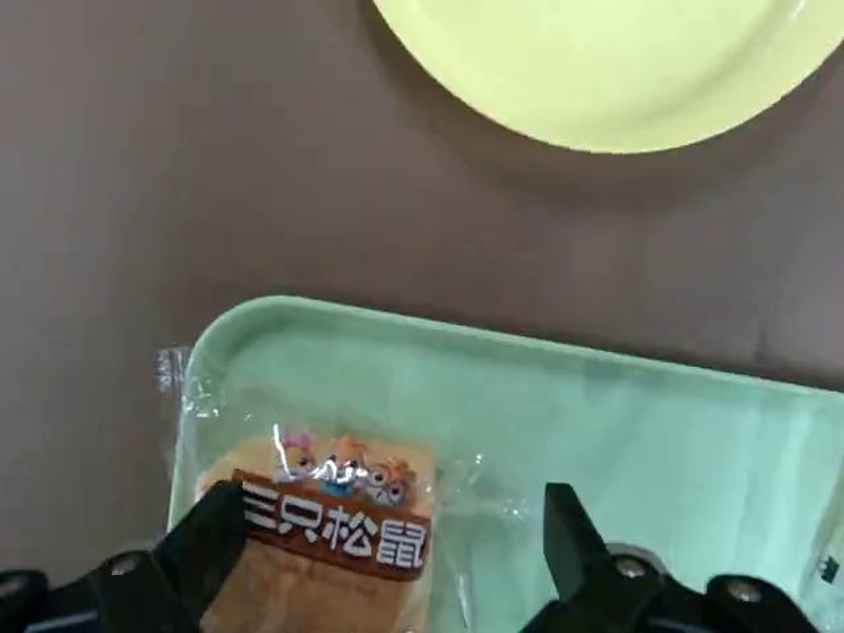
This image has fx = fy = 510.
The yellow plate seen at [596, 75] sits 15.5 cm from the gripper's fingertips.
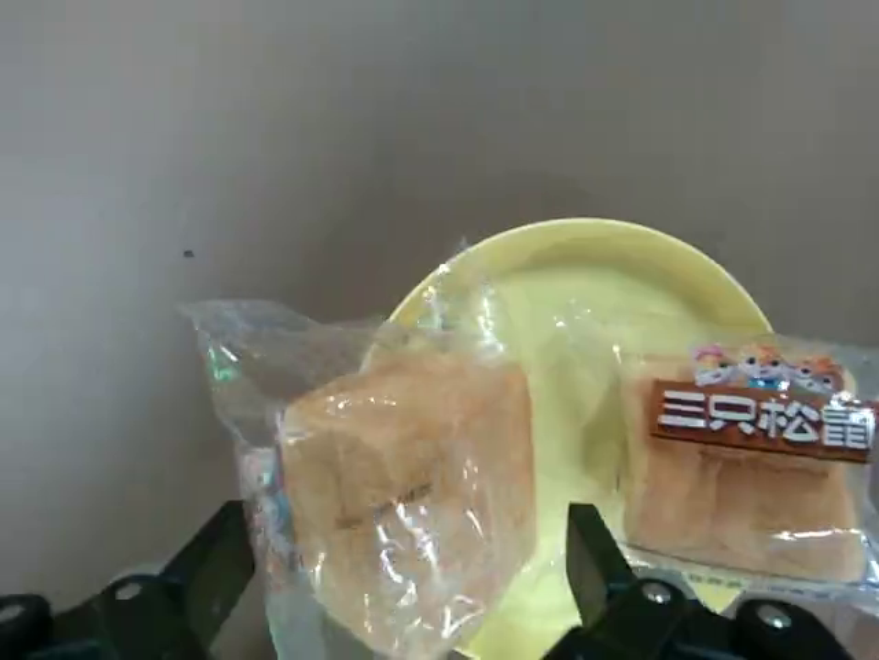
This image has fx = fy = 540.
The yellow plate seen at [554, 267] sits 11.2 cm from the gripper's fingertips.
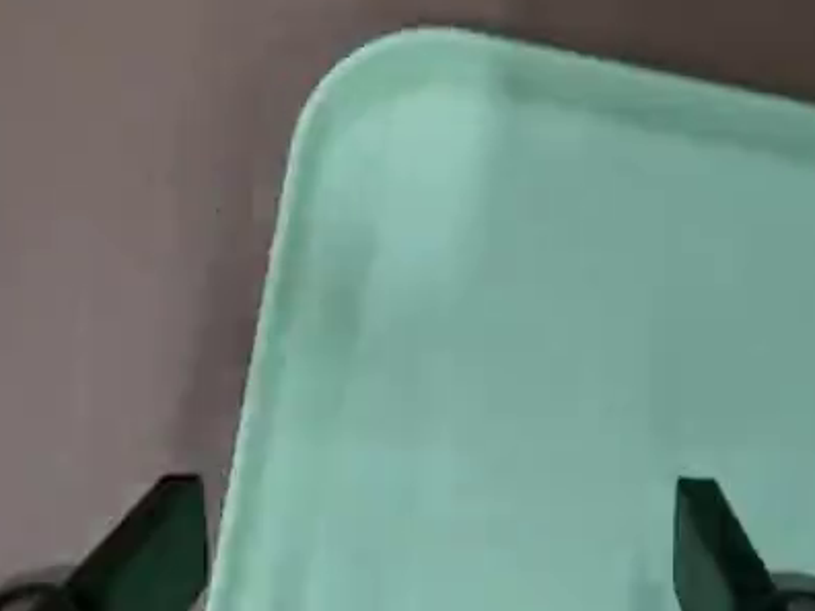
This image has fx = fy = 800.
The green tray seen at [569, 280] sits 6.3 cm from the gripper's fingertips.
